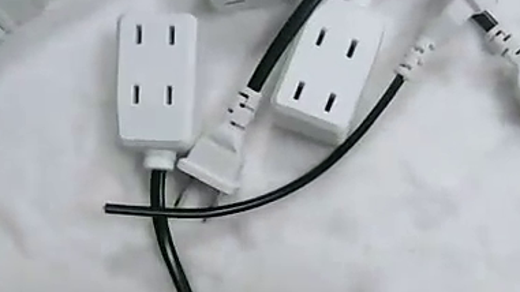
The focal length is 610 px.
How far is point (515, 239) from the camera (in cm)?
23.8
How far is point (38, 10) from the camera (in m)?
0.240
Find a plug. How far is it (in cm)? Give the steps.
Pixel: (332, 60)
Endpoints: (290, 49), (367, 77)
Size in pixels = √((367 − 290)² + (77 − 49)²) = 82 px
Physical size ≈ 2.9 cm
Distance = focal length × physical size / size in pixels = 610 × 2.9 / 82 = 21.6 cm
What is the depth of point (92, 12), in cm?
24.6
